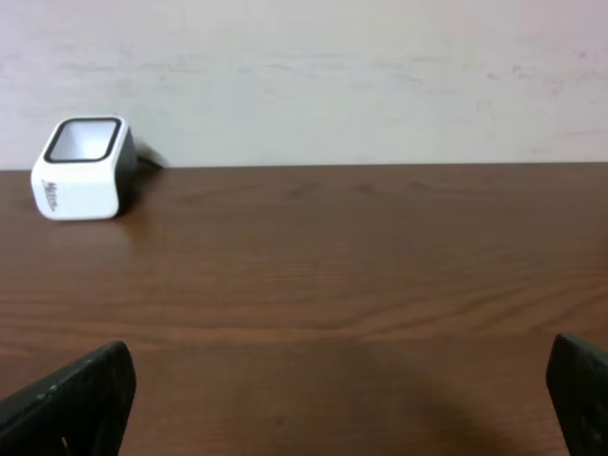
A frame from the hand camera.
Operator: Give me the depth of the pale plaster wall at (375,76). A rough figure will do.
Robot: 53 cm
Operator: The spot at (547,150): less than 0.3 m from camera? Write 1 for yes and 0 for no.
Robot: 0
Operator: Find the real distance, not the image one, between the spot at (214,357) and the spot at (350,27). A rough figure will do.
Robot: 42 cm
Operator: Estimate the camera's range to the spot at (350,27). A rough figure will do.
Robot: 50 cm
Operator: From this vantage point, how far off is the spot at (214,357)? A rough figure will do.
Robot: 31 cm
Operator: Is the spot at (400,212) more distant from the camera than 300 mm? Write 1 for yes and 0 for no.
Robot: 1
